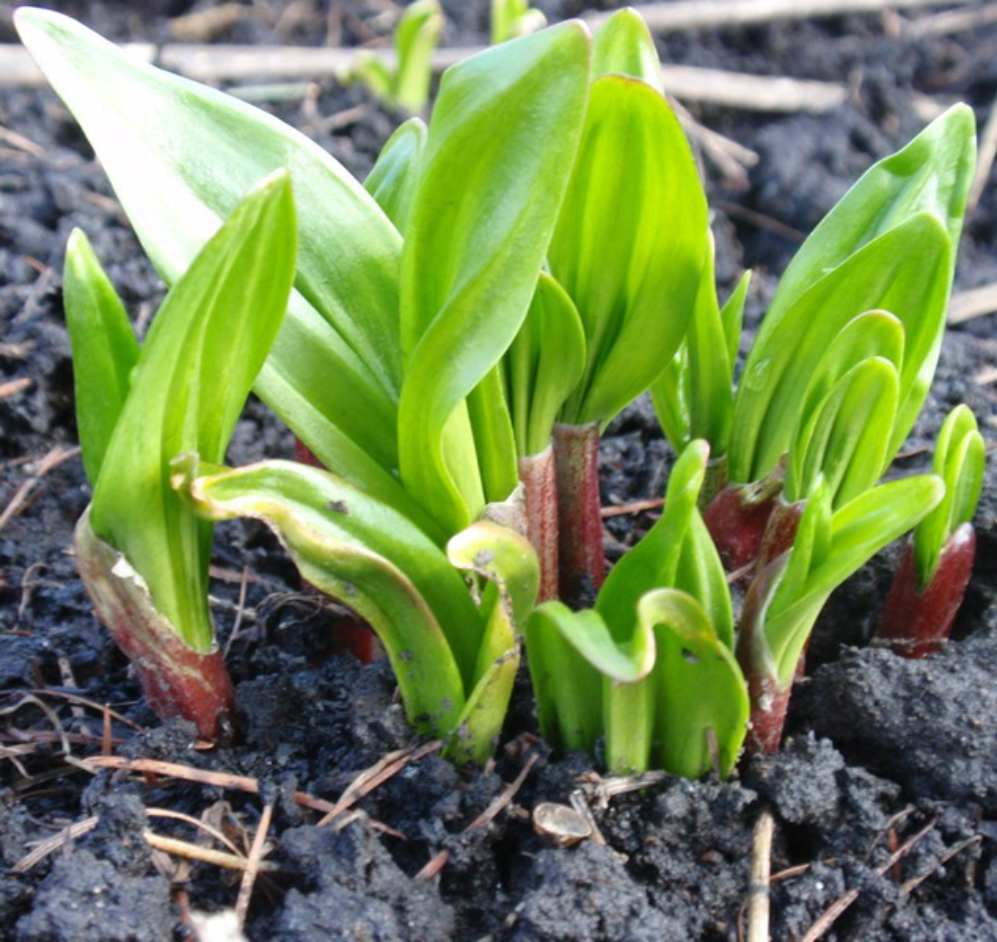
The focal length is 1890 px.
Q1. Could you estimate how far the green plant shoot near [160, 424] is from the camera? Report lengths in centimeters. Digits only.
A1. 28.4

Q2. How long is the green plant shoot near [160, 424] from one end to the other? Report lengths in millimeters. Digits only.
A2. 84

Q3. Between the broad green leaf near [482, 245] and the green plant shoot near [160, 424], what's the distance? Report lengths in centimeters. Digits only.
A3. 5.5

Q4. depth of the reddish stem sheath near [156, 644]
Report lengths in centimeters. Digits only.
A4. 31.1

